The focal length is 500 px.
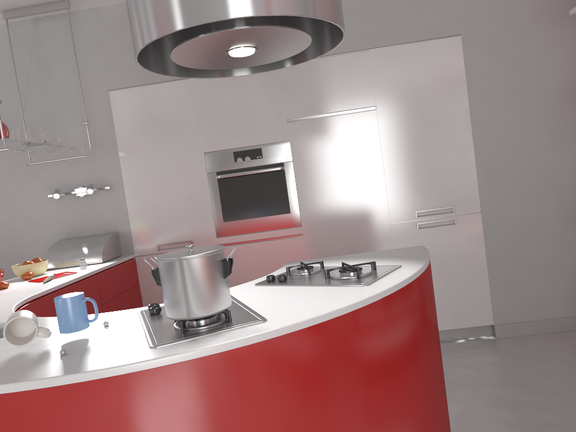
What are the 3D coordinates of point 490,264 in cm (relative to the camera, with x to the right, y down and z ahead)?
(136, 32, 335)

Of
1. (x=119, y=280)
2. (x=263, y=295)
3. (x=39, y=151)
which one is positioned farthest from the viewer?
(x=119, y=280)

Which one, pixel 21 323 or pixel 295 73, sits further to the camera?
pixel 295 73

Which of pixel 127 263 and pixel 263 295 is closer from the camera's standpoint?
pixel 263 295

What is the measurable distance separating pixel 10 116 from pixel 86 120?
67 centimetres

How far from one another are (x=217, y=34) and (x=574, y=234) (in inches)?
114

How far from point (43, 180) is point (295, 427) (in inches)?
118

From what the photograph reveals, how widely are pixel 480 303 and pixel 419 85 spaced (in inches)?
59.7

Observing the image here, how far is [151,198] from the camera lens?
3490 millimetres

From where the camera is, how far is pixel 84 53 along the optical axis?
345 centimetres

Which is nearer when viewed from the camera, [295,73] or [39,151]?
[39,151]

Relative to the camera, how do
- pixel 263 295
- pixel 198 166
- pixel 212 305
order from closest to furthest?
pixel 212 305 → pixel 263 295 → pixel 198 166

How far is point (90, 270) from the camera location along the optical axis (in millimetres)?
2951

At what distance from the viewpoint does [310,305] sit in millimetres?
1412

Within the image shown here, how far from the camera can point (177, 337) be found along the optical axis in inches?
49.1

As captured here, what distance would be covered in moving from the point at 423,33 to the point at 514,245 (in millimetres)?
1525

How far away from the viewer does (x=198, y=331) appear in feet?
4.19

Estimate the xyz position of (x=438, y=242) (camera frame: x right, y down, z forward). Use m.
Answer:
(1.01, 0.18, 3.36)

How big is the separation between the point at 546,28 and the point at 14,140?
127 inches

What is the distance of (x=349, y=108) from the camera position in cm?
334

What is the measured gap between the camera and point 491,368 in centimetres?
290

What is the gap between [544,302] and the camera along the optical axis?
11.0 feet

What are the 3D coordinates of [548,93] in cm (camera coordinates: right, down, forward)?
(169, -80, 324)
